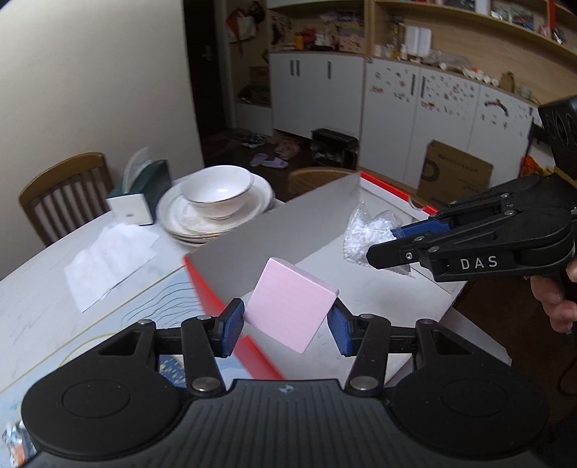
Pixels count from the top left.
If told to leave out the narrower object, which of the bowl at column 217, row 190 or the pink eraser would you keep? the bowl
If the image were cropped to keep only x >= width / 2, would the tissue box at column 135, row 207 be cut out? yes
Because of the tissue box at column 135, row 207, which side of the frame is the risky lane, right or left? left
